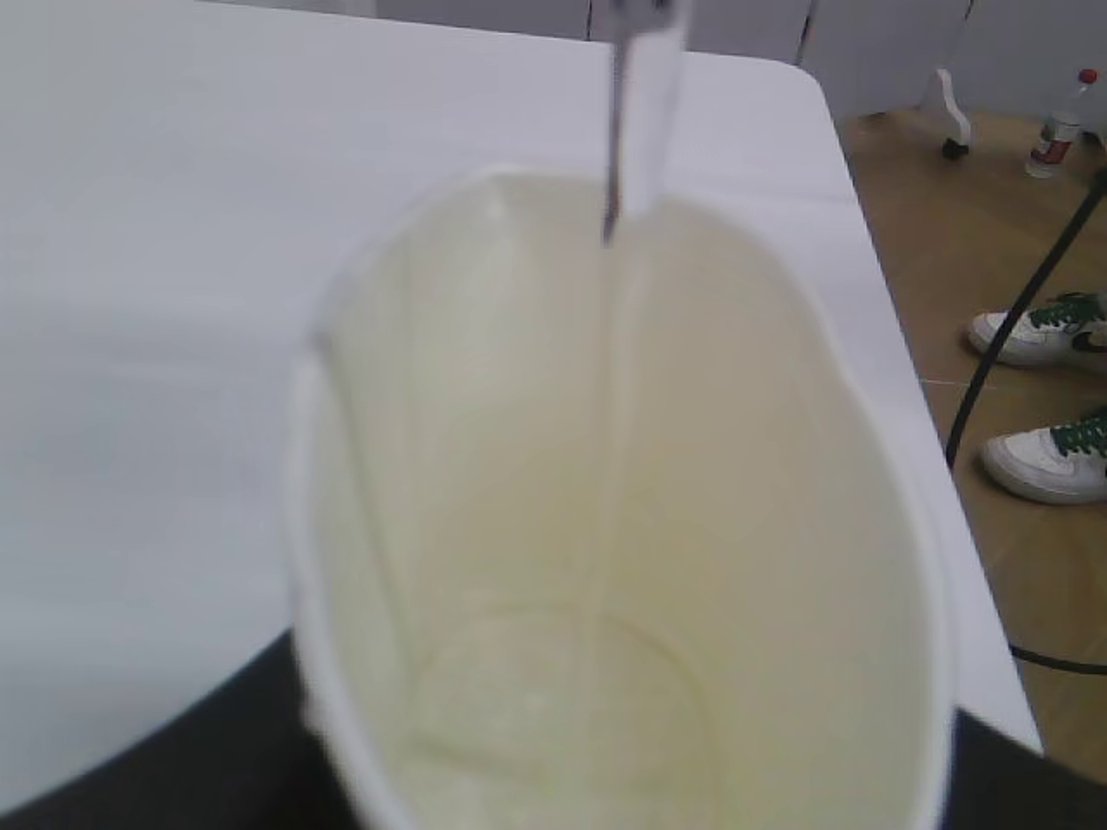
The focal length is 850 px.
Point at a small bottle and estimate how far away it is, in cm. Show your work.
Position in the image: (1062, 125)
Edges: (1034, 175), (1094, 70)
Size in the image = sqrt((1094 - 1034)^2 + (175 - 70)^2) = 121 px
Actual size: about 24.4 cm
Depth = focal length * actual size / size in the image = 850 * 24.4 / 121 = 171.4 cm
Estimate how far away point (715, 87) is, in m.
0.436
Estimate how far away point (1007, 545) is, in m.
1.089
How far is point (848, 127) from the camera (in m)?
1.843
